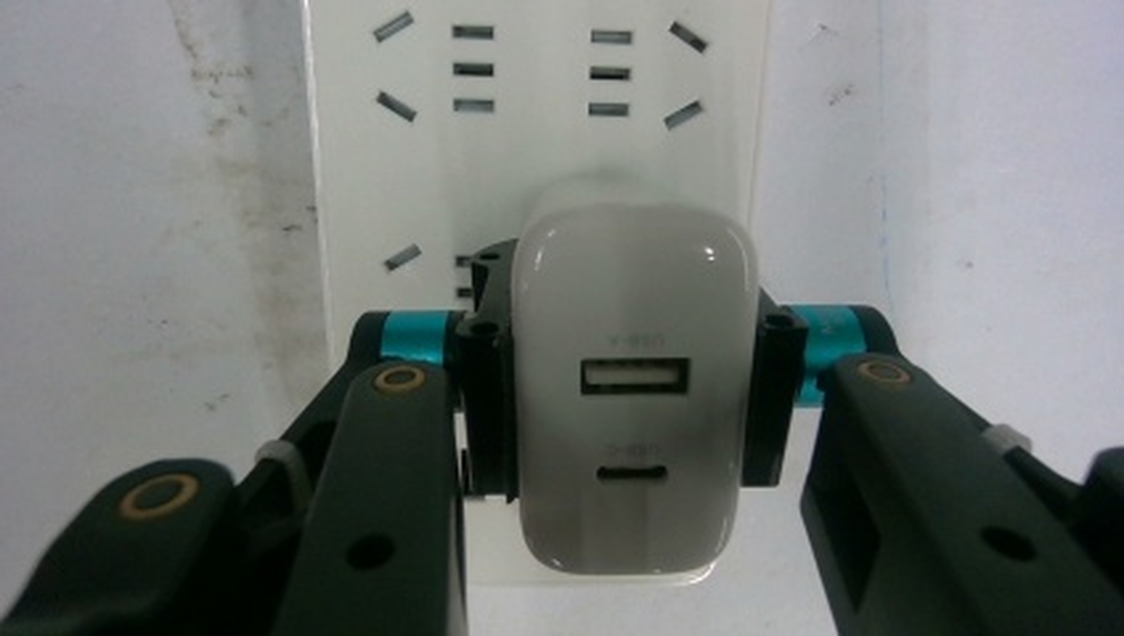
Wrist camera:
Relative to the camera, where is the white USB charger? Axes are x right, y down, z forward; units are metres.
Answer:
(0.011, 0.012, 0.082)
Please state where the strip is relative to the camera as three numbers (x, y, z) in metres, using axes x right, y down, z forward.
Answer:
(-0.030, -0.027, 0.106)
